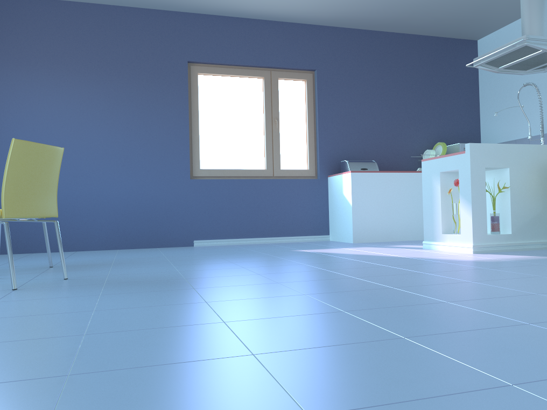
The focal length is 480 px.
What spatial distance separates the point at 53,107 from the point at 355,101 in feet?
10.8

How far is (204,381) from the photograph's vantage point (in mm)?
917

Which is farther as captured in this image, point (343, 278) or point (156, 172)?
point (156, 172)

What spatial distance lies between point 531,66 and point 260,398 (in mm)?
4365

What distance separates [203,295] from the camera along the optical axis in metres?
1.92

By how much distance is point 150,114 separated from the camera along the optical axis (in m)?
4.96

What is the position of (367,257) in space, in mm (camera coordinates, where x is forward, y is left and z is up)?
(3345, -662, -368)

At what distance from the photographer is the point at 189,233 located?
504 centimetres

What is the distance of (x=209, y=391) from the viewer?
0.86 m

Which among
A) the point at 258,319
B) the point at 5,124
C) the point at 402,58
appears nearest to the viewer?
the point at 258,319

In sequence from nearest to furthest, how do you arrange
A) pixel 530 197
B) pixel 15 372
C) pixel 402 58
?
pixel 15 372 → pixel 530 197 → pixel 402 58

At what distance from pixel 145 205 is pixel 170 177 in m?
0.39

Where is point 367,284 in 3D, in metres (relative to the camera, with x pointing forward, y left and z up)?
(2.10, -0.42, -0.35)

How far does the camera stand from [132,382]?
921 mm

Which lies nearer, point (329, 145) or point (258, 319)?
point (258, 319)

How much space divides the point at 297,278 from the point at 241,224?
2.92 metres

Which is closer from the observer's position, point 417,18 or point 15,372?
point 15,372

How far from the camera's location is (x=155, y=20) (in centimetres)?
500

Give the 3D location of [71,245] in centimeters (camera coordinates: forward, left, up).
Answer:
(471, 199, -40)

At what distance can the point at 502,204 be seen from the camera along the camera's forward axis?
3.62 meters

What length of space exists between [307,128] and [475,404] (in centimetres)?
489

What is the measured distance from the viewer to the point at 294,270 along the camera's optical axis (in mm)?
2685

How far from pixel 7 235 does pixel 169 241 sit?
280 cm
